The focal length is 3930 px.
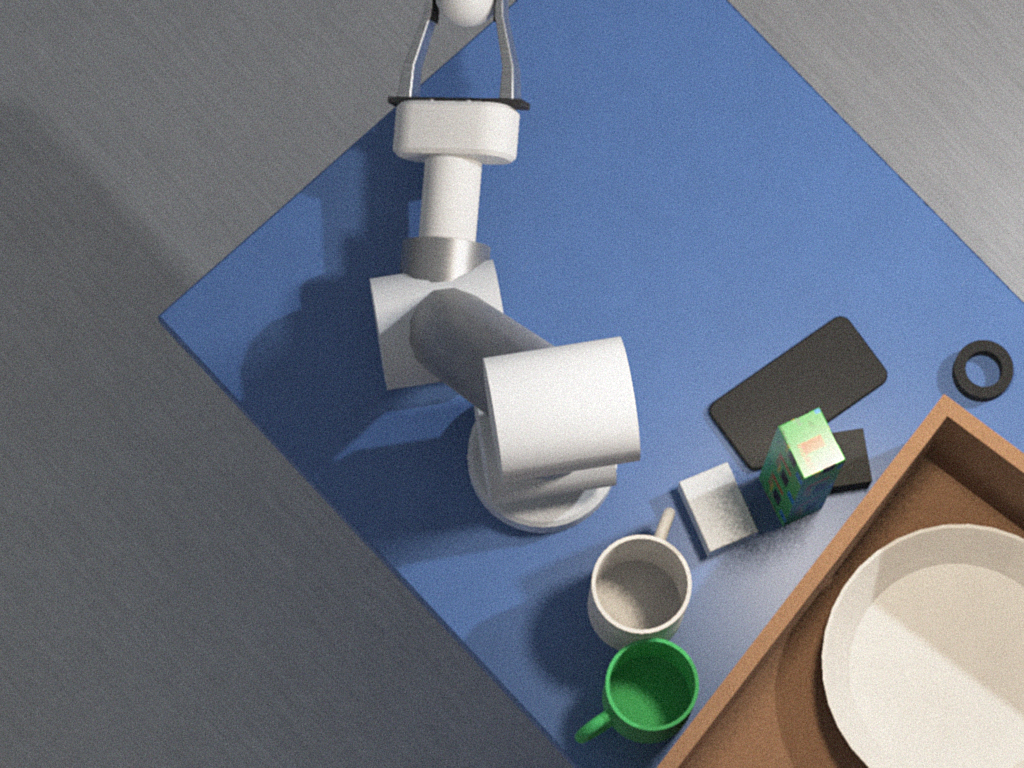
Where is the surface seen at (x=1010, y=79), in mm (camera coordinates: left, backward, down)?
(-537, -4234, -328)

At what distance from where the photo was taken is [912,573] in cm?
337.0

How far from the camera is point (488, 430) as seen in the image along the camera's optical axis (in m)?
3.256

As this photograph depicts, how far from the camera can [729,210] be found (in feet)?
11.304

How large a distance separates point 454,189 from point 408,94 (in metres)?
0.100

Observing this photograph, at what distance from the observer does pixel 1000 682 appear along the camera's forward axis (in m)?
3.350

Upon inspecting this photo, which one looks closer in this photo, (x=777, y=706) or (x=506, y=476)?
(x=506, y=476)

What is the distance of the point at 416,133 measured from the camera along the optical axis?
336.1 centimetres

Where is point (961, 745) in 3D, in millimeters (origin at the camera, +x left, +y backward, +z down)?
(-382, -3338, 307)

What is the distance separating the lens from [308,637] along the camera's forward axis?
4.092 m

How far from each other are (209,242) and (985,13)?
874 millimetres

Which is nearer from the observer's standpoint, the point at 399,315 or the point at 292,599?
the point at 399,315

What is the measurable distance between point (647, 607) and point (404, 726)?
2.502 ft

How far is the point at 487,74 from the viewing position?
11.384ft

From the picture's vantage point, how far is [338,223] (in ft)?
11.281

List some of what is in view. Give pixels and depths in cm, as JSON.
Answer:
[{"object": "mug", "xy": [639, 588], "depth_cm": 336.7}]

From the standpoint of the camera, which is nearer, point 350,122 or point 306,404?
point 306,404

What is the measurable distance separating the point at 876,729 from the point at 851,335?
344 millimetres
